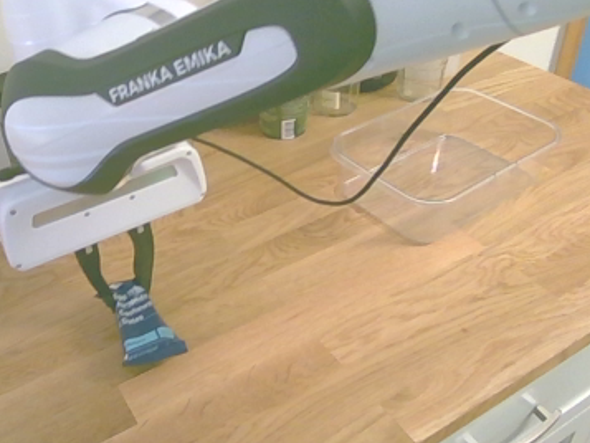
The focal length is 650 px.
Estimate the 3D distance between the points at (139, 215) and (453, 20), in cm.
36.8
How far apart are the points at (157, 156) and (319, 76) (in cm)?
27.9
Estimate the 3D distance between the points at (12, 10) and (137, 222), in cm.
22.4
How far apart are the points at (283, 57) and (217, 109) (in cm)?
4.9
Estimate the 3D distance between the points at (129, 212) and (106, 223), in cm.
2.4
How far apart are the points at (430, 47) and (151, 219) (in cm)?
35.3
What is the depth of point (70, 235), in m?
0.591
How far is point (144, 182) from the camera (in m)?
0.607
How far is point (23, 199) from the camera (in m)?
0.553
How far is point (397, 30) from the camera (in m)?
0.317
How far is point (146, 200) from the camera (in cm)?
61.4
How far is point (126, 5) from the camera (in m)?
0.465
